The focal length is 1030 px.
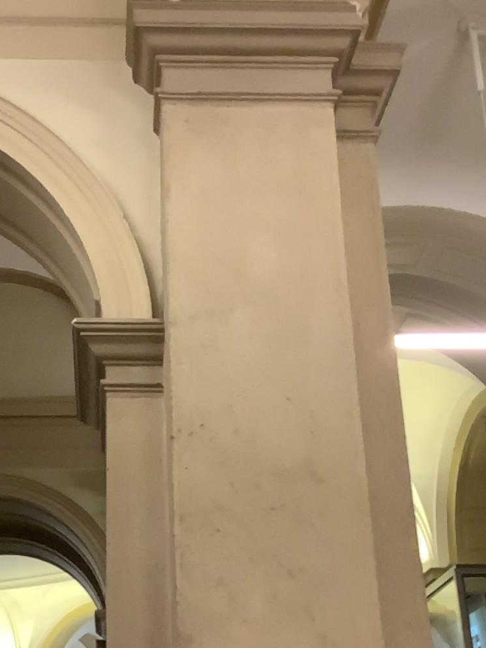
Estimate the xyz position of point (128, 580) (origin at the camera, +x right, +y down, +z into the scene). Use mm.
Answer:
(-309, 696, 2728)

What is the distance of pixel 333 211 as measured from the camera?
126 inches

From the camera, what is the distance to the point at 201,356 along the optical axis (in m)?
2.93

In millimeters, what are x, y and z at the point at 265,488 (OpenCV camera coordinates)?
(61, 445, 2767)

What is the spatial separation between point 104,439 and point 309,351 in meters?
0.66

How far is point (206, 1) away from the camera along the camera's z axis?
3.48 m

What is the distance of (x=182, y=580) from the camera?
103 inches

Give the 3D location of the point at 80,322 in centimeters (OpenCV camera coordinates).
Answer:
(-50, 0, 317)

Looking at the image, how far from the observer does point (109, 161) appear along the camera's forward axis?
3415mm

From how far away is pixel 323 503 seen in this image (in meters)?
2.76

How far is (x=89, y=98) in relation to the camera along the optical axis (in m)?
3.55

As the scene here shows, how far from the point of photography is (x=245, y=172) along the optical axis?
3.25 meters

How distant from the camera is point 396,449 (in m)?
3.08
